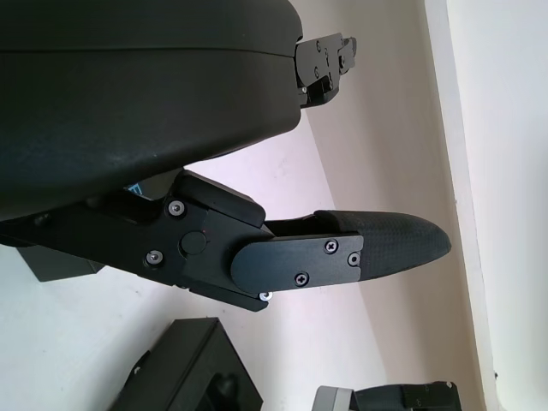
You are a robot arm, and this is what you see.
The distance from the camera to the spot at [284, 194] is 40.1 cm.
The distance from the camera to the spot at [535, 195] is 45.6 cm.
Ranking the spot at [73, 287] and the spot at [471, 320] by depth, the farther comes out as the spot at [471, 320].
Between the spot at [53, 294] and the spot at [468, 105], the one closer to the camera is the spot at [53, 294].
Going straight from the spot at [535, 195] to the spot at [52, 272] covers 55.3 cm.
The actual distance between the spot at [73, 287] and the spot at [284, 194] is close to 26.3 cm.
